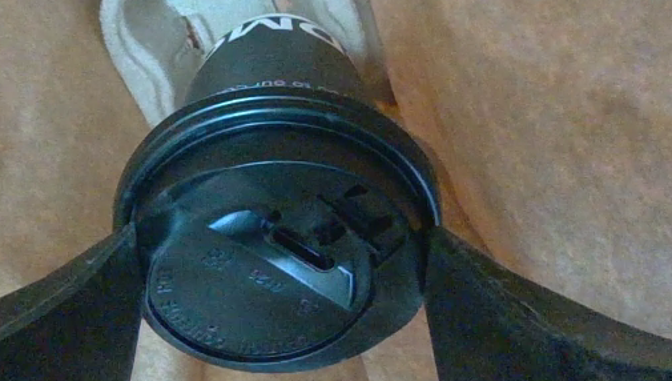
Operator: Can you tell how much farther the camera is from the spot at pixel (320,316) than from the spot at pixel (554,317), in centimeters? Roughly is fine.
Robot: Looks like 5cm.
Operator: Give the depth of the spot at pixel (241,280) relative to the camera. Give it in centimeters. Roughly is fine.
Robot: Around 13cm.
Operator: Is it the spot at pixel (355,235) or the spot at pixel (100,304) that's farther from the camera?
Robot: Probably the spot at pixel (355,235).
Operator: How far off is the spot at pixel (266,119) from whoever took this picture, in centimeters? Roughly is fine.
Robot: Around 13cm.
